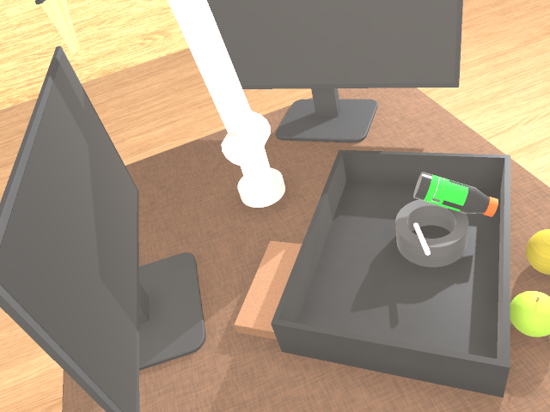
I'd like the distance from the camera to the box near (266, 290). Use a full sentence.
Along the camera's viewing axis, the box near (266, 290) is 77.1cm out.

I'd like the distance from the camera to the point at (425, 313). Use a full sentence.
Along the camera's viewing axis, the point at (425, 313) is 70.1cm out.

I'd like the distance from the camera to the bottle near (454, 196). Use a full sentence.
Along the camera's viewing axis, the bottle near (454, 196) is 73.8cm out.

